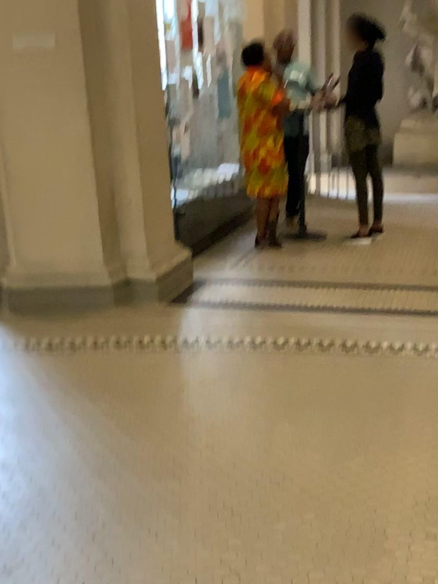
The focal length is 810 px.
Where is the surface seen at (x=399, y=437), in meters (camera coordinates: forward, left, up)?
(3.13, -0.71, -0.57)

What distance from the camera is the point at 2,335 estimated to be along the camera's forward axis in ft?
15.4

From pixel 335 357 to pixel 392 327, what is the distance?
18.9 inches

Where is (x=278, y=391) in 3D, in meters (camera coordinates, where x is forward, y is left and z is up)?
(3.64, -0.27, -0.45)

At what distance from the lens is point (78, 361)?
4187 millimetres

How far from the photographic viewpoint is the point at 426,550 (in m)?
2.37

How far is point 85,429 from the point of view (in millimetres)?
3354

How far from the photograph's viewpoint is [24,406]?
3.63m

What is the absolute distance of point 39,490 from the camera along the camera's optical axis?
2.86m

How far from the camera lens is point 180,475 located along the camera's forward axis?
2.91 metres

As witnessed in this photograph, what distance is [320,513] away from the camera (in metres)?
2.61

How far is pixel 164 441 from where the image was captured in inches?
126

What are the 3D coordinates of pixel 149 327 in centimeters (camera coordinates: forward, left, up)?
(465, 40, -20)
